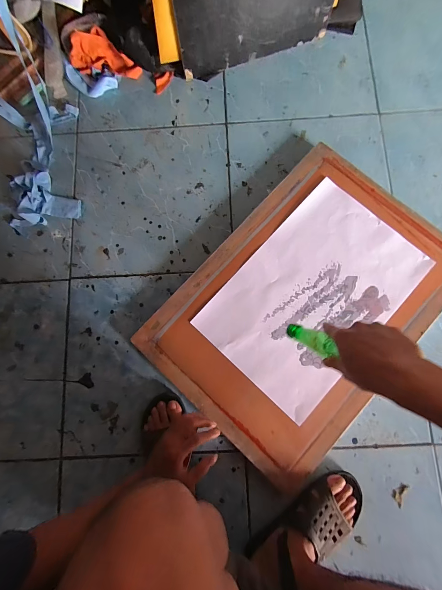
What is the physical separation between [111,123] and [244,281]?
1.835 feet

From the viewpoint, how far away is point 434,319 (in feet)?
1.91

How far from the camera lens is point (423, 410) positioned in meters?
0.24

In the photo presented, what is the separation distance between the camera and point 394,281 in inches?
23.15

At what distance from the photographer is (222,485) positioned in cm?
54.9

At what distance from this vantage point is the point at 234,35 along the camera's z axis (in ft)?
2.11

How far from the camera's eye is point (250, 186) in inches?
25.97

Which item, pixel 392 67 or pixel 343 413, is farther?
pixel 392 67

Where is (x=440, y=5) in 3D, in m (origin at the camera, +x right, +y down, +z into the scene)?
(0.609, -0.804, 0.722)

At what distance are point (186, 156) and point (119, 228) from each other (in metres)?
0.26

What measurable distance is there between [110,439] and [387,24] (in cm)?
128.5

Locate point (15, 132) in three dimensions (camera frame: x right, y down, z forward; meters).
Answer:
(-0.548, -0.431, 0.693)

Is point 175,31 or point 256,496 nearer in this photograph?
point 256,496

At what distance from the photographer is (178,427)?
468 mm

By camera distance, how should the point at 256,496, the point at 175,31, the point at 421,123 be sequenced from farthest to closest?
the point at 421,123 > the point at 175,31 > the point at 256,496

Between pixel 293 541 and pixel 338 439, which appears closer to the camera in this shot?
pixel 293 541

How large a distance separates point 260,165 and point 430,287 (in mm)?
491

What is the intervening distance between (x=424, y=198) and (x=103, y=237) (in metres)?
0.81

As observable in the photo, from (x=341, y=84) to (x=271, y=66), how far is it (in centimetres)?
19.8

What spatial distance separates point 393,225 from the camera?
2.001 ft

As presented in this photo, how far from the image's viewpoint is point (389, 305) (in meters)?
0.58

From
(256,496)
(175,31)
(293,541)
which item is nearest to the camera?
(293,541)

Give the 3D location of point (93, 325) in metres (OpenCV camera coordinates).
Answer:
(-0.301, 0.072, 0.614)
